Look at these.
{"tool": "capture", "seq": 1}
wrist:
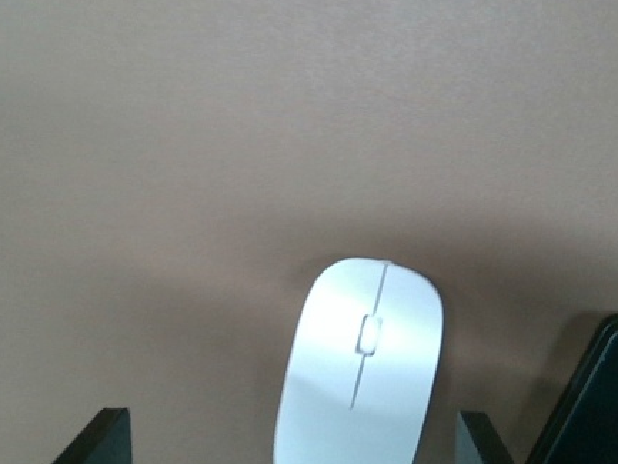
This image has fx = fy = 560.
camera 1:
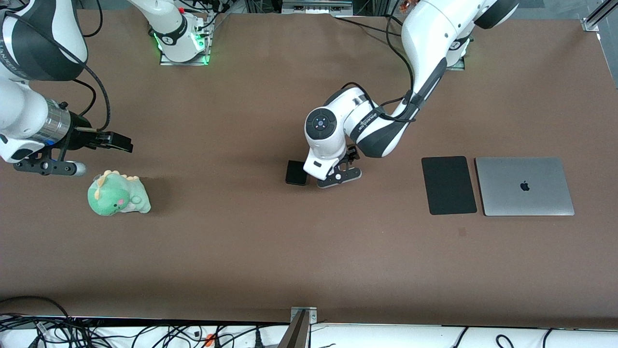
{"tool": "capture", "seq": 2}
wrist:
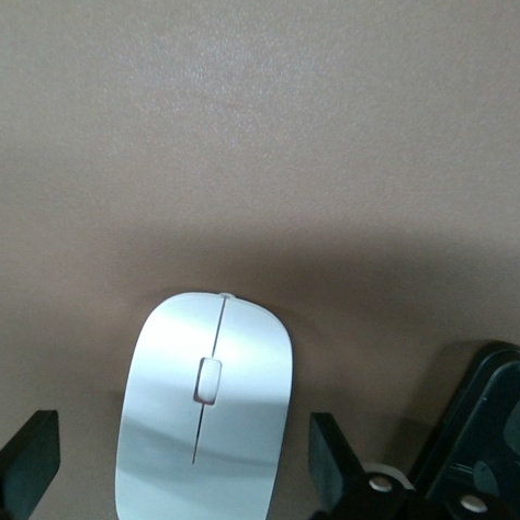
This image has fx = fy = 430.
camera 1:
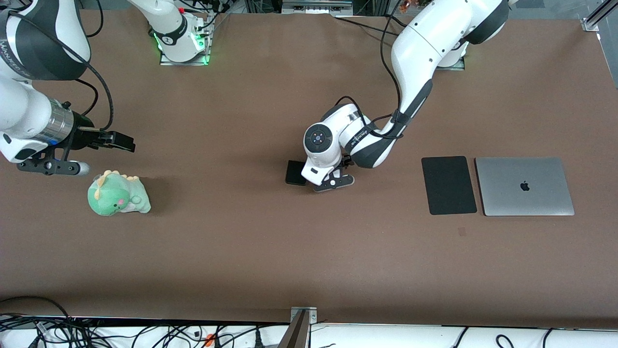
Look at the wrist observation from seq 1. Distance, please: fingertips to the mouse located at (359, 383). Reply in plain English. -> Measured at the fingertips, my distance to the mouse located at (359, 383) is 6.2 centimetres.
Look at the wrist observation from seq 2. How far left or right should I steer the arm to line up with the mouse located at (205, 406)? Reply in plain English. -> Measured sideways from the fingers, the position of the mouse located at (205, 406) is 0.8 centimetres to the right.
